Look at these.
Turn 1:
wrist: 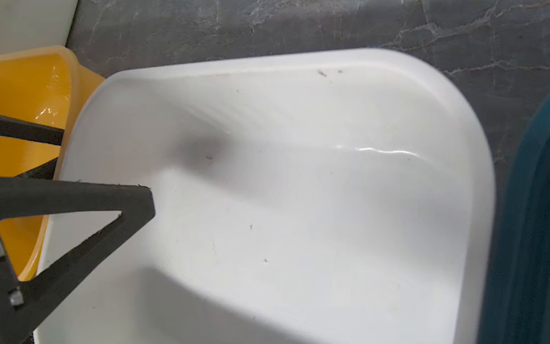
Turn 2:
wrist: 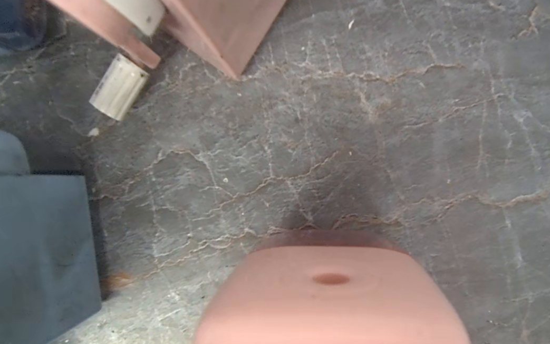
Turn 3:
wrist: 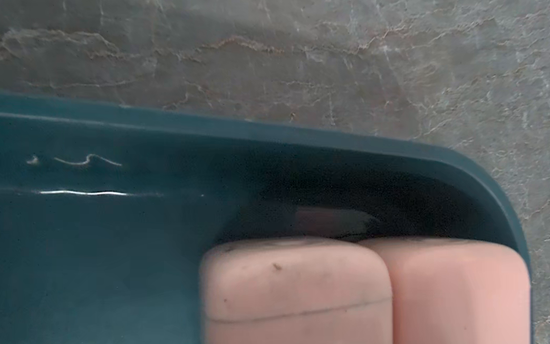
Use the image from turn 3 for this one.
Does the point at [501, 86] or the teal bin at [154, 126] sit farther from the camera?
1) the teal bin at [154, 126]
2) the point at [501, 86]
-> 2) the point at [501, 86]
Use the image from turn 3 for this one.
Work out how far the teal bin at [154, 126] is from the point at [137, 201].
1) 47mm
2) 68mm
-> 2) 68mm
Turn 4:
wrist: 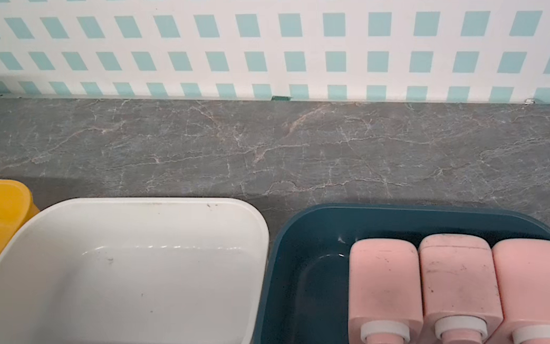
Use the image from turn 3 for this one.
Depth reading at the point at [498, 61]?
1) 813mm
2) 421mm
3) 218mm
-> 3) 218mm
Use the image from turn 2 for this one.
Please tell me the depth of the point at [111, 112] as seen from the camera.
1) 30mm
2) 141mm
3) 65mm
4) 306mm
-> 2) 141mm
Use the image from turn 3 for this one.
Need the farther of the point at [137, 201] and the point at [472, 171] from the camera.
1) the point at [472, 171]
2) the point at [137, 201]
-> 2) the point at [137, 201]
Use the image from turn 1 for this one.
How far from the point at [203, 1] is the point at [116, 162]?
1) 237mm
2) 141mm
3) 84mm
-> 2) 141mm
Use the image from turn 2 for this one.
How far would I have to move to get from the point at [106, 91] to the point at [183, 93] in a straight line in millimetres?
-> 27mm
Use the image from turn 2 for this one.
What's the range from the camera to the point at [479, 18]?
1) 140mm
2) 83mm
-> 1) 140mm
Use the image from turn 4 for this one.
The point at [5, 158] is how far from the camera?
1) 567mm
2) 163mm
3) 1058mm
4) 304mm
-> 1) 567mm
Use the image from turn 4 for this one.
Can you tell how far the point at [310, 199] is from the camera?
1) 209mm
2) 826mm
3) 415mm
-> 3) 415mm
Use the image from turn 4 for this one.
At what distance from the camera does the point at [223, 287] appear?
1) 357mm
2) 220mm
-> 1) 357mm
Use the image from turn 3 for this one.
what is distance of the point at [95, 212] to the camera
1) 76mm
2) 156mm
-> 2) 156mm
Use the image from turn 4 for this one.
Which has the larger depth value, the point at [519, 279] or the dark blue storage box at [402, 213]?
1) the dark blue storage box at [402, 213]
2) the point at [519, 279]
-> 1) the dark blue storage box at [402, 213]
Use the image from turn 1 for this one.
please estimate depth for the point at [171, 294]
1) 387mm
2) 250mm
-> 2) 250mm
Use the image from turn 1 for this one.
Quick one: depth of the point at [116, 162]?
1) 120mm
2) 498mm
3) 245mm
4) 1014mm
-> 3) 245mm
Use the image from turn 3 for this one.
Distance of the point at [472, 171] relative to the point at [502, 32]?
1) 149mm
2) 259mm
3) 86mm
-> 1) 149mm
